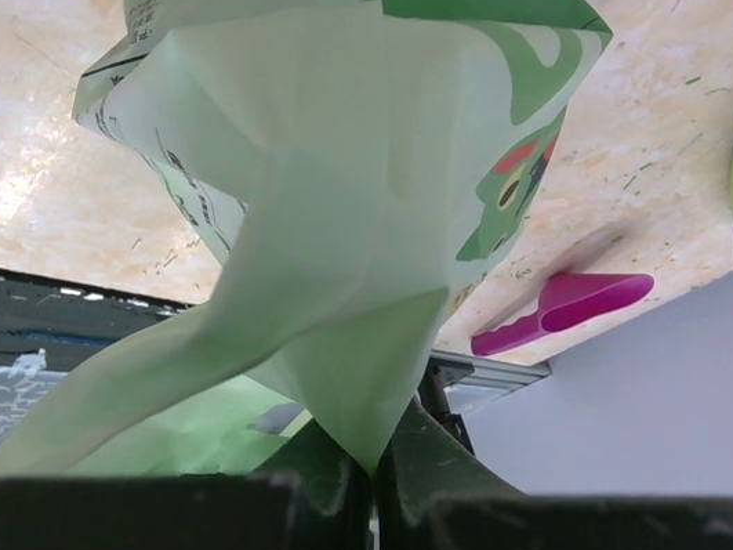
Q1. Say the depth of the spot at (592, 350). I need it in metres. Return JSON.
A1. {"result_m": 0.899}

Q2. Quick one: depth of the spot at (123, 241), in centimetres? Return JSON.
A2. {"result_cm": 36.4}

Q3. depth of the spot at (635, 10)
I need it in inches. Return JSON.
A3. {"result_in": 11.9}

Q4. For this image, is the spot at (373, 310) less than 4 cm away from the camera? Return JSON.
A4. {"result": false}

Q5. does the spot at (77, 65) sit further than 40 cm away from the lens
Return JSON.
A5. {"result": false}

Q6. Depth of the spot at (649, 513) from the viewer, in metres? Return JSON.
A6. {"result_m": 0.031}

